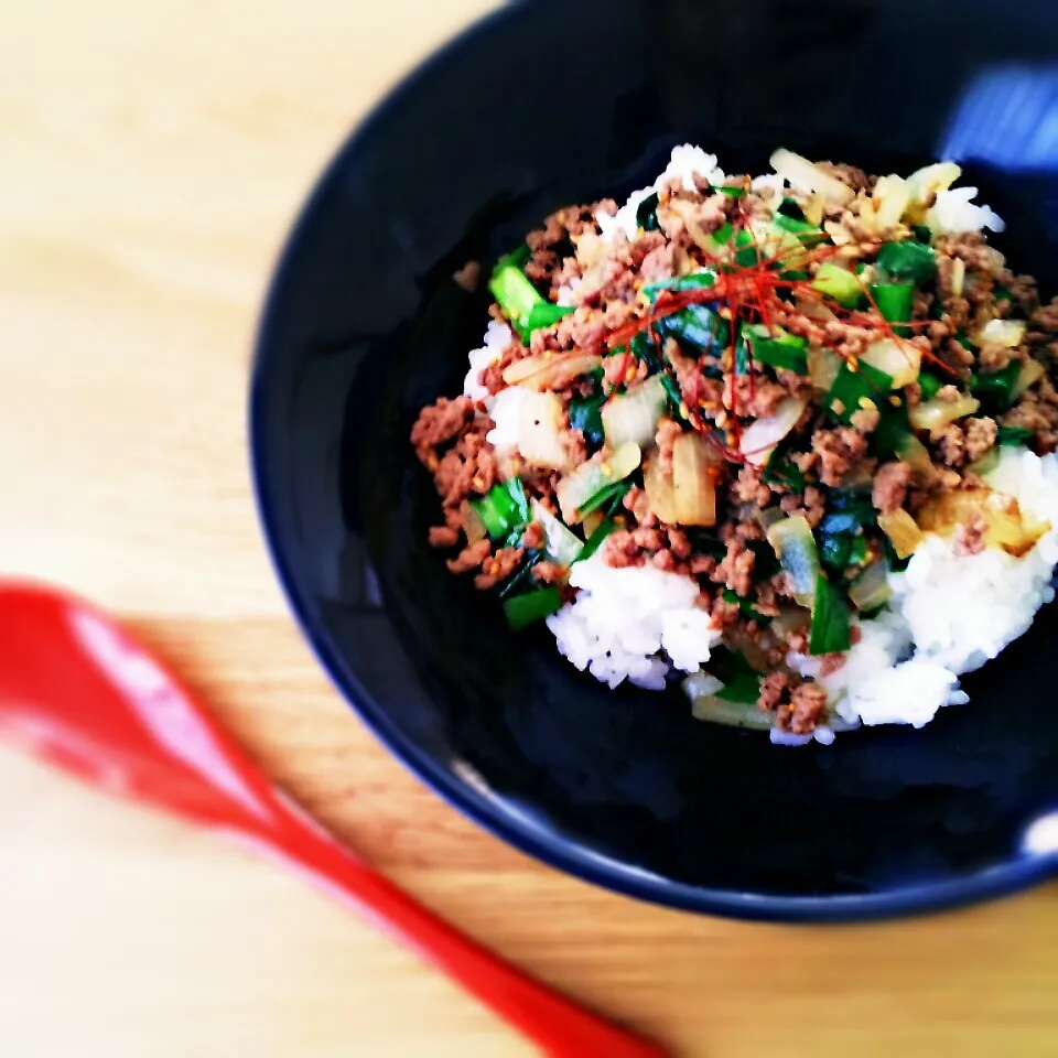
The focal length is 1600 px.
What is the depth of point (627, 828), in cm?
33.8
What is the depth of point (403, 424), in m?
0.370
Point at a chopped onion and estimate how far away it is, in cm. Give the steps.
Position in the image: (549, 370)
Edges: (504, 377), (602, 362)
Size in the image = √((602 - 504)² + (377 - 362)²) = 99 px
Actual size ≈ 2.3 cm
Distance from the camera = focal length × actual size / size in the image = 1600 × 2.3 / 99 = 37.2 cm
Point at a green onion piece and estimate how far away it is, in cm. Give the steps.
Position in the image: (829, 621)
Edges: (821, 573), (830, 652)
Size in the image = √((830 - 821)² + (652 - 573)²) = 80 px
Actual size ≈ 1.8 cm
Distance from the camera = focal length × actual size / size in the image = 1600 × 1.8 / 80 = 36.0 cm
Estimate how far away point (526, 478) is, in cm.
37.3
